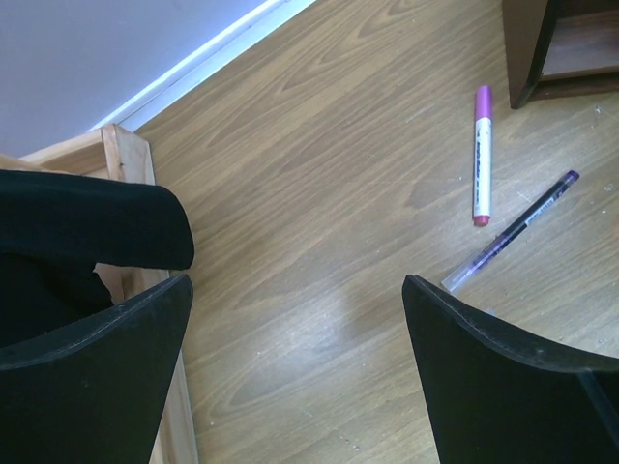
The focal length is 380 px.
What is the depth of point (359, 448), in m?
0.325
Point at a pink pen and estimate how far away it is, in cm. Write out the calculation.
Pixel: (482, 184)
Edges: (481, 226), (485, 85)
Size in the image = √((485 - 481)² + (226 - 85)²) = 141 px
Actual size ≈ 12.6 cm
Depth = focal length × actual size / size in the image = 380 × 12.6 / 141 = 34.0 cm
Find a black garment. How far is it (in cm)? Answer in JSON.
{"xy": [65, 224], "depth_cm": 19.1}
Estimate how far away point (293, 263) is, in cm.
36.1
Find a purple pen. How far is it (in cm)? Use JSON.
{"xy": [467, 270], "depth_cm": 31.7}
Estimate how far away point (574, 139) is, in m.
0.316
